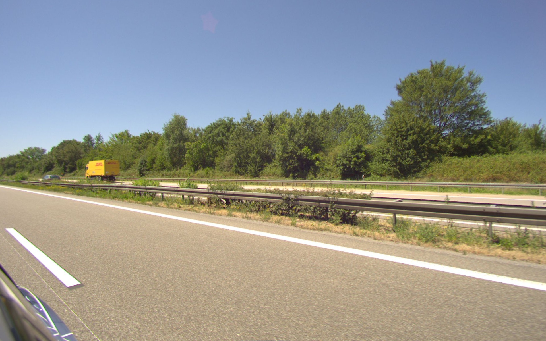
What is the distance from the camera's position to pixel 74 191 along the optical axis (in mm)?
22024

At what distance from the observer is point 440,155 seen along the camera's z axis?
2841 centimetres

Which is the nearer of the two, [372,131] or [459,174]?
[459,174]

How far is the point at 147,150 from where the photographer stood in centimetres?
7363

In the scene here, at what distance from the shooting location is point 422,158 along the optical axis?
2794cm

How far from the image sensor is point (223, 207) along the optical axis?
12.2 meters

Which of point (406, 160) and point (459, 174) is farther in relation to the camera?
point (406, 160)

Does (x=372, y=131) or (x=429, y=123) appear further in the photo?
(x=372, y=131)

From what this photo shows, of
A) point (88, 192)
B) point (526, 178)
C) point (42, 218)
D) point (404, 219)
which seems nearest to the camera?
point (404, 219)

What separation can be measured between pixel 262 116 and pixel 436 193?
35657 mm

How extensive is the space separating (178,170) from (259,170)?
2177 centimetres

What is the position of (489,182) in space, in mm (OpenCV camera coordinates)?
(18707, 1041, 24053)

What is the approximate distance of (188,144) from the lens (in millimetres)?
53078

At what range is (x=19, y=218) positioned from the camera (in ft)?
31.6

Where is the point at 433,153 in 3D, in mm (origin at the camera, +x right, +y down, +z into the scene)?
(16852, -1559, 28985)

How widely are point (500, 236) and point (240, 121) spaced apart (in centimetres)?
4058

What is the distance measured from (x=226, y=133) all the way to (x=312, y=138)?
2129 cm

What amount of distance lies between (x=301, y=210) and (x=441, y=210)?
13.2ft

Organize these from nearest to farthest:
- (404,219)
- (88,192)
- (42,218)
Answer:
(404,219)
(42,218)
(88,192)

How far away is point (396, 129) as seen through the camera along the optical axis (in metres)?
29.5

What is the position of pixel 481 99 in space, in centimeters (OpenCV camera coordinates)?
(2098, -677, 2804)

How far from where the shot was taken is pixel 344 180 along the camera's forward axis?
31.9 meters

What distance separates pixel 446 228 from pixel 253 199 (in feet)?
19.6
